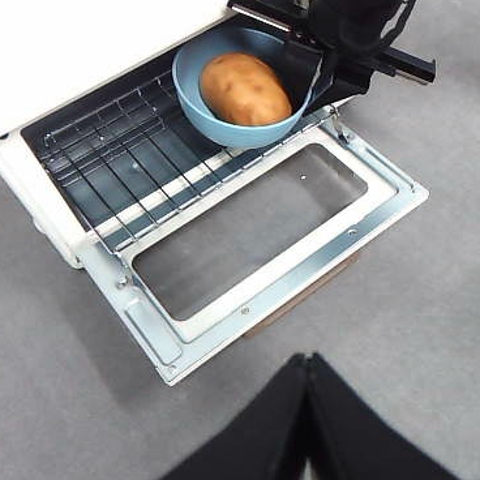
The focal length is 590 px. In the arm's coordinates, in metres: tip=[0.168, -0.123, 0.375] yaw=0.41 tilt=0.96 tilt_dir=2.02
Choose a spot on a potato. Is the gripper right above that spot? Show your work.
Potato: at (241, 89)
Going straight down, the gripper lands: below the picture
Gap right in the picture ≈ -0.071 m
Gap up in the picture ≈ 0.364 m
Picture right, in the arm's axes = (cos(yaw), sin(yaw)) = (cos(0.41), sin(0.41)) = (0.917, 0.399)
Picture up, in the arm's axes = (-sin(yaw), cos(yaw)) = (-0.399, 0.917)
Move = gap right × picture right + gap up × picture up = -0.071 × (0.917, 0.399) + 0.364 × (-0.399, 0.917) = (-0.210, 0.305) m
New position = tip + move = (0.168, -0.123) + (-0.210, 0.305) = (-0.042, 0.182) m
Length of the move = √((-0.210)² + 0.305²) = 0.370 m
Lined up (within 0.02 m)? 0.370 ≥ 0.02, so no
